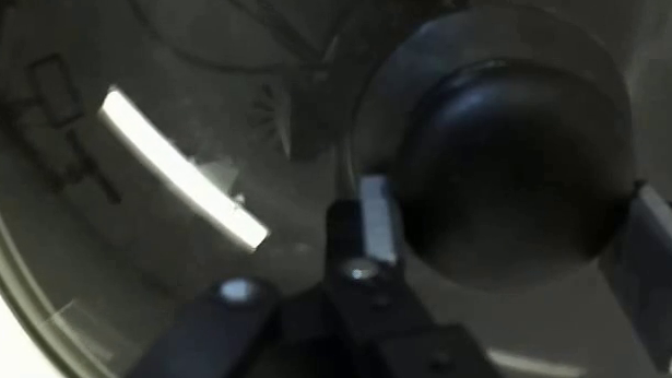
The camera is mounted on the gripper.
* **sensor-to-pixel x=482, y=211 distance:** 14.8 centimeters
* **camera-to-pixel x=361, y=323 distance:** 11.3 centimeters
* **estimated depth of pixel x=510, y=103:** 14.0 centimeters
